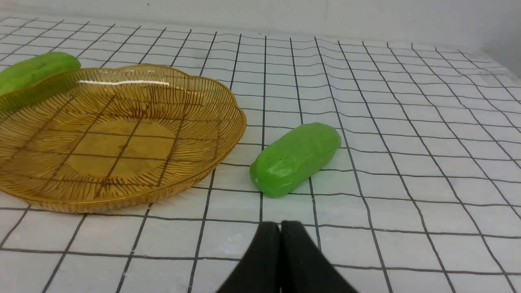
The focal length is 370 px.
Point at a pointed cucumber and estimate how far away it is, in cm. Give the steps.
Location: (294, 158)
Endpoints: (280, 138), (309, 176)
Span in the image = sqrt((309 - 280)**2 + (176 - 138)**2) = 48 px
True span ~ 4.4 cm
Distance = focal length * true span / span in the image = 370 * 4.4 / 48 = 33.9 cm
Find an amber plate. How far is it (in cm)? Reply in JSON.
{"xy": [123, 132], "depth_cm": 40.8}
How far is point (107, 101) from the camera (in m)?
0.45
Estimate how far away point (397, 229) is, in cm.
31.9
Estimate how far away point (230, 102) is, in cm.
41.5
